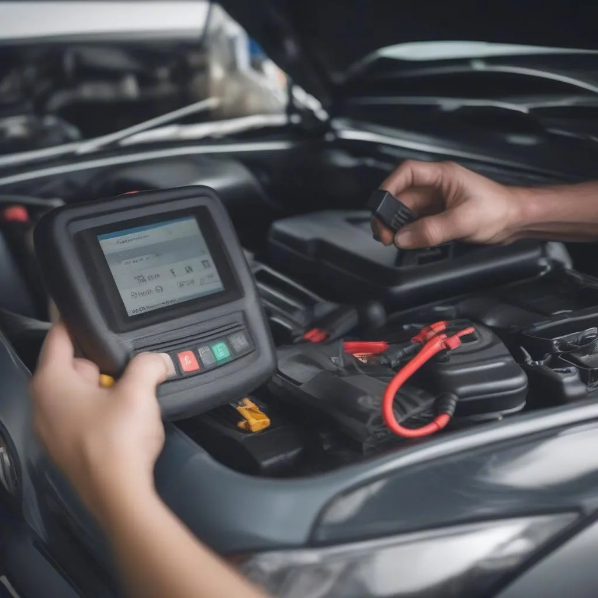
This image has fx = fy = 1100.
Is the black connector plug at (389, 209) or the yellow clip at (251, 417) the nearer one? the yellow clip
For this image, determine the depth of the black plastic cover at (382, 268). 1.45 m
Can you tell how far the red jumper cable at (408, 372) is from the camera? 1.19 m
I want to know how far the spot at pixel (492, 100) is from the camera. 1.79 m
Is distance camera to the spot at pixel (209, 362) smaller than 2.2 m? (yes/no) yes
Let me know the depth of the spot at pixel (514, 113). 1.73 m
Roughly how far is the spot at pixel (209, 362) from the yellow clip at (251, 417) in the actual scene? 0.08 m
